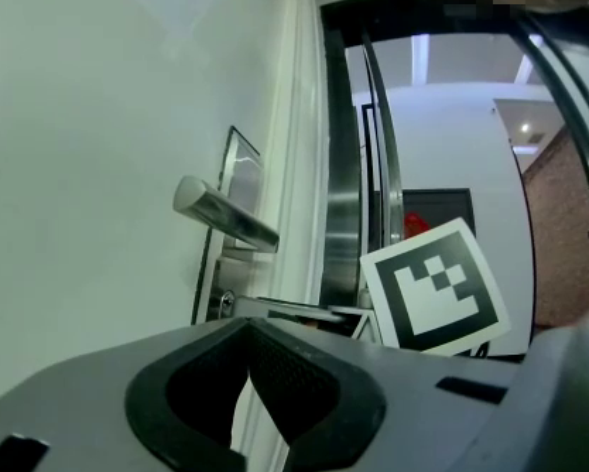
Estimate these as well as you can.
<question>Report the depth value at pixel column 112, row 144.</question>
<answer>10cm</answer>
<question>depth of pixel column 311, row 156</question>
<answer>35cm</answer>
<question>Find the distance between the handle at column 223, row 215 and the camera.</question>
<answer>12cm</answer>
